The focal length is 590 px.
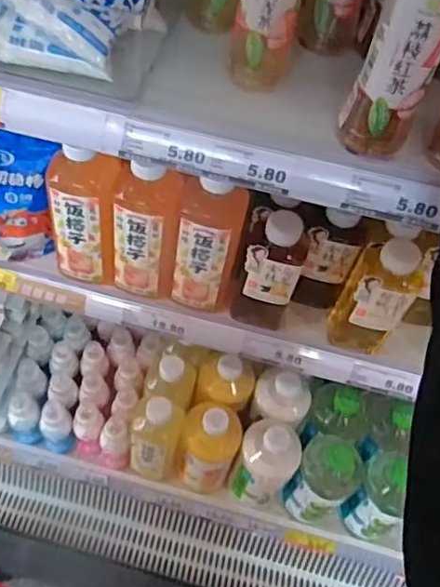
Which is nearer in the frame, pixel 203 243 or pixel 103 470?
pixel 203 243

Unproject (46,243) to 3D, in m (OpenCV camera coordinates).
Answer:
(-0.241, -0.070, 0.808)

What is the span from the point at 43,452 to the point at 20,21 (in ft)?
2.605

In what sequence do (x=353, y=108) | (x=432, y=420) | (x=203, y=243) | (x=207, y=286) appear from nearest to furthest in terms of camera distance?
1. (x=432, y=420)
2. (x=353, y=108)
3. (x=203, y=243)
4. (x=207, y=286)

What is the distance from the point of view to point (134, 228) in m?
0.692

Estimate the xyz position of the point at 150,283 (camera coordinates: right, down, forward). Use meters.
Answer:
(-0.092, -0.014, 0.779)

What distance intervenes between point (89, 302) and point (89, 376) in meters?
0.274

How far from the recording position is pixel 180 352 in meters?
1.054

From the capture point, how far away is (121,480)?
3.618 ft

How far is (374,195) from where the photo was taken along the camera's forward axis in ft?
1.811

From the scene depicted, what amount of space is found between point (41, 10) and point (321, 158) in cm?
28.6

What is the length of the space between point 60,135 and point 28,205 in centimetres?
22.4

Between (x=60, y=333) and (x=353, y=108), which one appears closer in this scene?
(x=353, y=108)

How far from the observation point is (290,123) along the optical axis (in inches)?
22.06

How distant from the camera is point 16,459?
1097 millimetres

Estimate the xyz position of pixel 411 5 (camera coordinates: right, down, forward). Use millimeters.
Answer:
(139, -209, 420)

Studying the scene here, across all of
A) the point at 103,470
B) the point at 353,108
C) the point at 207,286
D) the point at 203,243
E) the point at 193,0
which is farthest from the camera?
the point at 103,470

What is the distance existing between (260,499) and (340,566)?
7.69 inches

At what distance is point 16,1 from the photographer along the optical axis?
499 mm

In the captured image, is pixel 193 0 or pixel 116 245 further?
pixel 116 245

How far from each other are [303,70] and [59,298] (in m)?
0.454

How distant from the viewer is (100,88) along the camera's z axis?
1.769 feet

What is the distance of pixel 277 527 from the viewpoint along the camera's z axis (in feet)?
3.633
